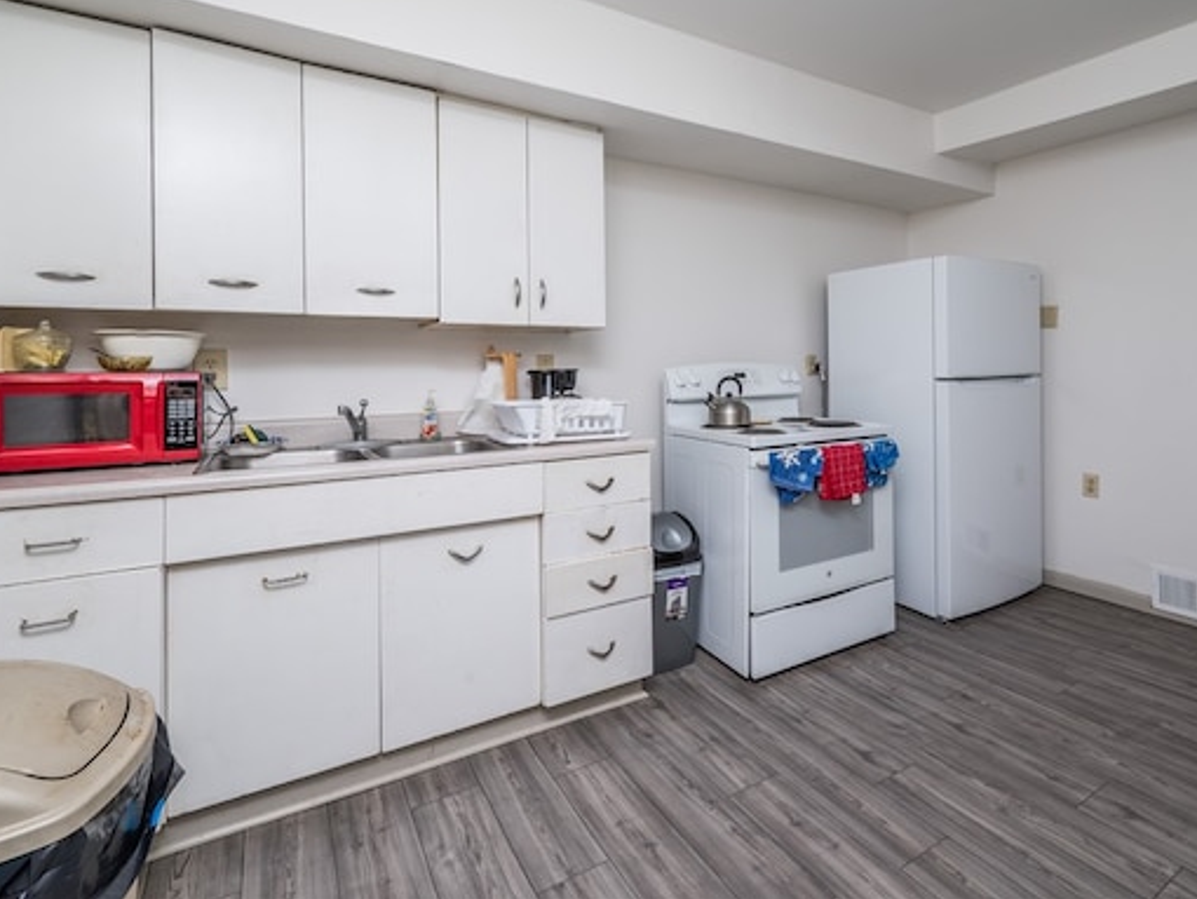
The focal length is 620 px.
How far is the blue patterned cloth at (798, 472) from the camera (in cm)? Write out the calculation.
Edges: (794, 447), (794, 503)
Physical span ≈ 21.1 cm
Span in the image = 503 - 447 = 56 px
Distance = focal length * physical span / span in the image = 620 * 21.1 / 56 = 233.6 cm
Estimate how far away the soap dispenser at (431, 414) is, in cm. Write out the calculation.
Edges: (430, 390), (430, 440)
Physical span ≈ 19.3 cm
Span in the image = 440 - 390 = 50 px
Distance = focal length * physical span / span in the image = 620 * 19.3 / 50 = 239.3 cm
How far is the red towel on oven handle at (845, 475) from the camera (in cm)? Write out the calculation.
Edges: (842, 442), (842, 501)
Physical span ≈ 23.4 cm
Span in the image = 501 - 442 = 59 px
Distance = focal length * physical span / span in the image = 620 * 23.4 / 59 = 245.9 cm
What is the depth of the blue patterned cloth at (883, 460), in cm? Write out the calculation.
Edges: (881, 437), (881, 487)
Physical span ≈ 20.7 cm
Span in the image = 487 - 437 = 50 px
Distance = focal length * physical span / span in the image = 620 * 20.7 / 50 = 256.7 cm
